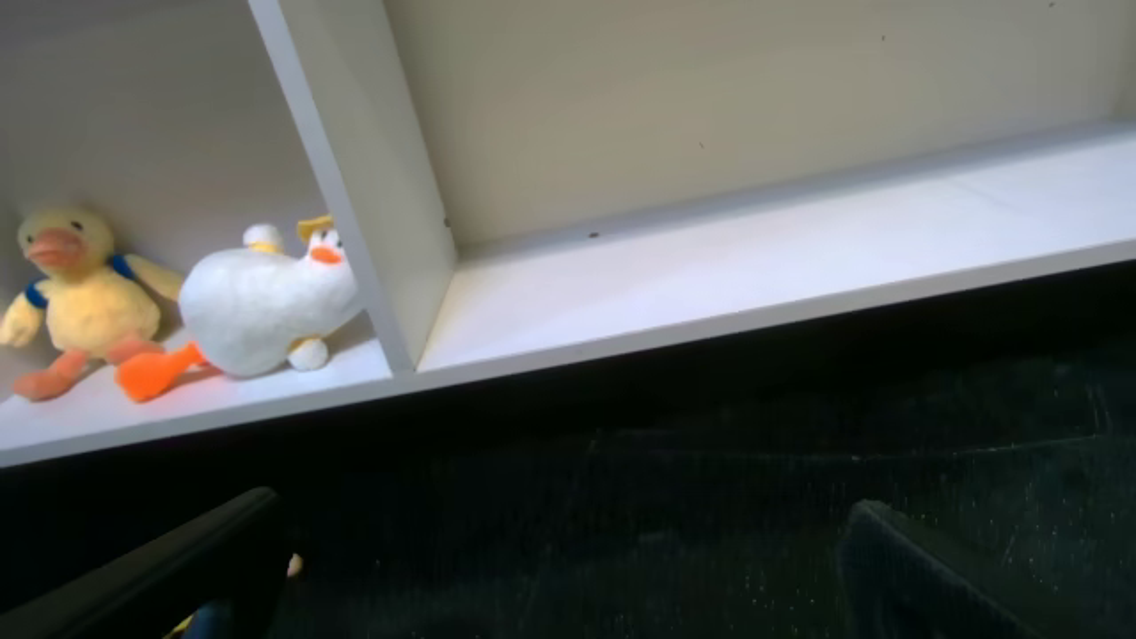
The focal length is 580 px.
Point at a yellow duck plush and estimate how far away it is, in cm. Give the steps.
Pixel: (100, 311)
Edge pixels: (75, 383), (106, 226)
Span in pixels = √((106 − 75)² + (383 − 226)²) = 160 px
True span ≈ 11.8 cm
Distance from the camera = focal length × true span ÷ span in pixels = 580 × 11.8 ÷ 160 = 42.8 cm
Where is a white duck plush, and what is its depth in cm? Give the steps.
Pixel: (267, 302)
Edge pixels: (221, 252), (244, 376)
Span in pixels = √((244 − 221)² + (376 − 252)²) = 126 px
True span ≈ 7.5 cm
Distance from the camera = focal length × true span ÷ span in pixels = 580 × 7.5 ÷ 126 = 34.5 cm
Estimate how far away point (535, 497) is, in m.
0.342
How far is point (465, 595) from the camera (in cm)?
29.4
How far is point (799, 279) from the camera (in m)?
0.325
